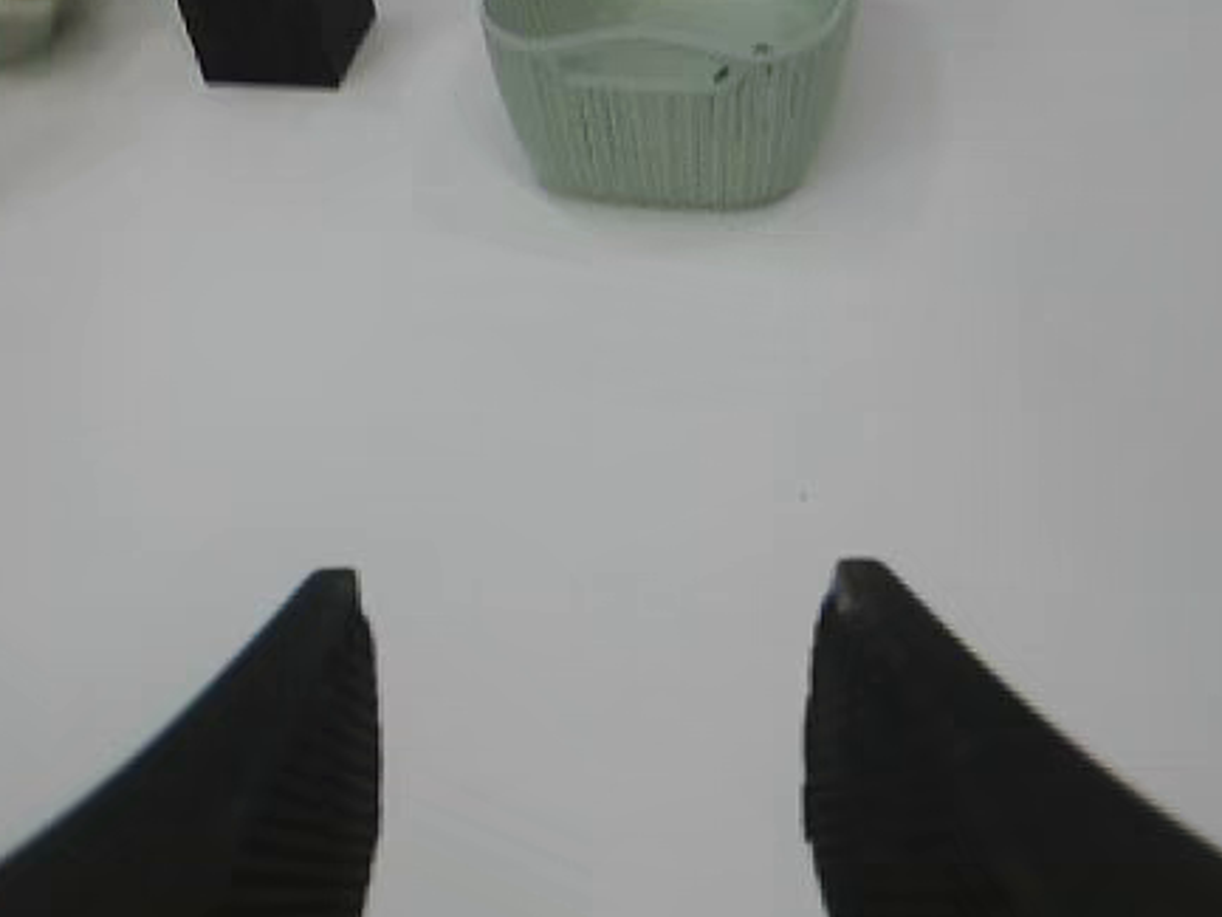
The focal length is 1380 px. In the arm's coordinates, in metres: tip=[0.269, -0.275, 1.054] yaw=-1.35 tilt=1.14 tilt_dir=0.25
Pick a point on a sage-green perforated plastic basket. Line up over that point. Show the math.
Sage-green perforated plastic basket: at (678, 86)
Going straight down, the gripper lands: below the picture
Error right in the picture ≈ 0.029 m
Error up in the picture ≈ 0.360 m
Picture right, in the arm's axes = (cos(yaw), sin(yaw)) = (cos(-1.35), sin(-1.35)) = (0.219, -0.976)
Picture up, in the arm's axes = (-sin(yaw), cos(yaw)) = (0.976, 0.219)
Move = error right * picture right + error up * picture up = 0.029 * (0.219, -0.976) + 0.360 * (0.976, 0.219) = (0.358, 0.051) m
New position = tip + move = (0.269, -0.275) + (0.358, 0.051) = (0.627, -0.224) m
Distance to move = sqrt(0.358^2 + 0.051^2) = 0.362 m
Already lined up (within 0.02 m)? 0.362 >= 0.02, so no
